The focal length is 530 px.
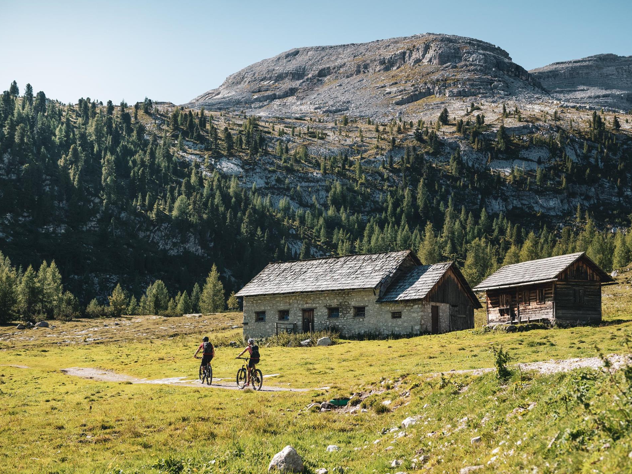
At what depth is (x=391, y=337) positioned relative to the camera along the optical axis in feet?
152

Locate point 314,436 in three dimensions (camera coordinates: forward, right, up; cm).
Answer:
(1652, -6, -617)

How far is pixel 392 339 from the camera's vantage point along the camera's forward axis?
45168 mm

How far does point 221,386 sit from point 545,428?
18151 mm

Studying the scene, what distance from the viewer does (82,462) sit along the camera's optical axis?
48.6 ft

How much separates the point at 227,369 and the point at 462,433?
22.1 m

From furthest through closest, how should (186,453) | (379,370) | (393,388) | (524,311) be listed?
1. (524,311)
2. (379,370)
3. (393,388)
4. (186,453)

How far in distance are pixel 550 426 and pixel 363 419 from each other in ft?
26.2

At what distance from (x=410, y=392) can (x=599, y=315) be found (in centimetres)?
3246

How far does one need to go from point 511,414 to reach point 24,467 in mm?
13019

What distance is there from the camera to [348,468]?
13.5m

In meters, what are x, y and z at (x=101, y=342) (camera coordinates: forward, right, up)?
(61.70, -24.81, -12.19)

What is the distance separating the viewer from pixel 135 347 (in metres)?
53.0

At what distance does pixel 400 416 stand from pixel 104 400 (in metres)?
13.4

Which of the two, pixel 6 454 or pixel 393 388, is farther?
pixel 393 388

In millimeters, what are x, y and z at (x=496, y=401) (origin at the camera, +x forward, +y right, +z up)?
(14597, 4937, -4509)

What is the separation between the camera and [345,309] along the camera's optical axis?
1984 inches

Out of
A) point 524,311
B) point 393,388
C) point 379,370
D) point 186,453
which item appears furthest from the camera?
point 524,311

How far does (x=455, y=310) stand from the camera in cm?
5094

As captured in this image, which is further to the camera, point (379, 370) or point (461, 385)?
point (379, 370)

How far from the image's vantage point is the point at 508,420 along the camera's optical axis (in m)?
12.9

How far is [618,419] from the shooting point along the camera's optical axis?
31.7 ft

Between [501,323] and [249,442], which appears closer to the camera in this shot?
[249,442]
